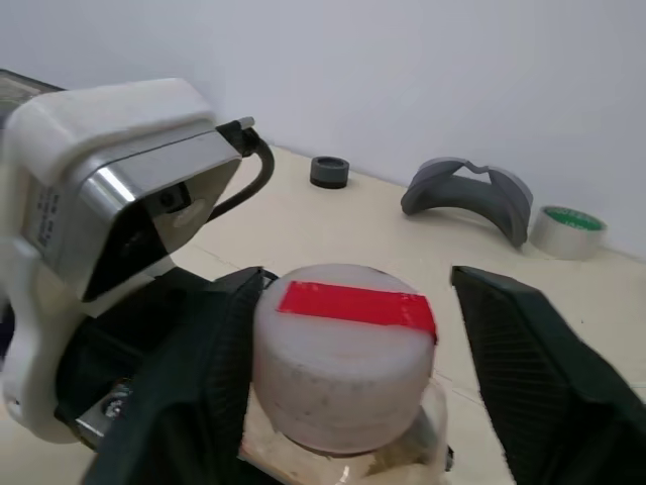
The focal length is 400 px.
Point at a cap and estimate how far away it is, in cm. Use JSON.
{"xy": [343, 355], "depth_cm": 7.8}
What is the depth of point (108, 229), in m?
0.078
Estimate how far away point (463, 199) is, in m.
0.570
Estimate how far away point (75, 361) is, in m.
0.112
